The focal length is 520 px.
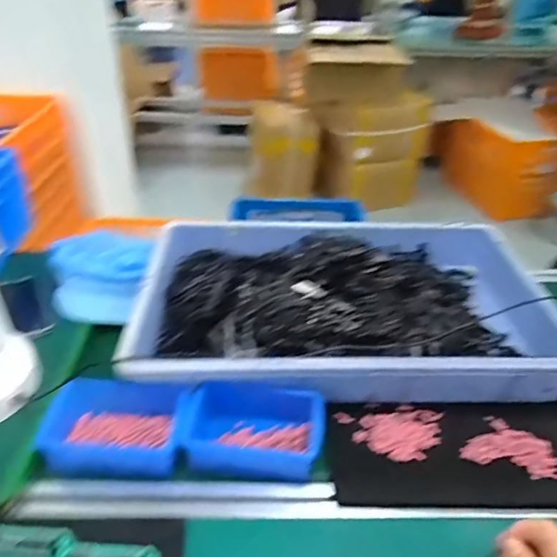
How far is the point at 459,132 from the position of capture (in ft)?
7.40

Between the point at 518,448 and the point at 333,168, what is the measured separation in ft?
6.38

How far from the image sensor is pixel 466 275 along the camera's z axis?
2.817 ft

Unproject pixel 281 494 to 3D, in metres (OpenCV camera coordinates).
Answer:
(0.004, 0.230, 0.545)

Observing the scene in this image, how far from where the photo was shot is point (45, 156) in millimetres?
1484

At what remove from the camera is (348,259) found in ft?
2.68

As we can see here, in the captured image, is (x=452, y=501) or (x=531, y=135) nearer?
(x=452, y=501)

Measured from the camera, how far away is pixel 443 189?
267.5 centimetres

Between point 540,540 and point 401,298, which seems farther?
point 401,298

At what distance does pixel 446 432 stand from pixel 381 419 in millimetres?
76

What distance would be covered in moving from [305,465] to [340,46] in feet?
7.60

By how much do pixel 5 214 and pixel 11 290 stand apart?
12.4 cm

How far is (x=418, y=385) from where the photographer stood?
61.8 centimetres

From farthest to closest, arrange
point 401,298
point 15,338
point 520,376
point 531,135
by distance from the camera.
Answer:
point 531,135 > point 401,298 > point 15,338 > point 520,376

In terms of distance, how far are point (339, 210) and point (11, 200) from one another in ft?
3.76

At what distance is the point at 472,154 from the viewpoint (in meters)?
2.30

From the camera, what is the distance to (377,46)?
2317mm

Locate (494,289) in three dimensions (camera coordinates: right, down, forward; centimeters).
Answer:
(32.7, 1.8, 79.5)

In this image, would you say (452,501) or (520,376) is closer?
(452,501)

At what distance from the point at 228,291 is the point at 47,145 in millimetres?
1021

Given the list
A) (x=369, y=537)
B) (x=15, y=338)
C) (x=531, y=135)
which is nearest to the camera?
(x=369, y=537)

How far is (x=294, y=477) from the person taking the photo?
546mm

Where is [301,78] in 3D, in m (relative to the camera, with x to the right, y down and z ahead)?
(0.116, -1.013, 2.721)
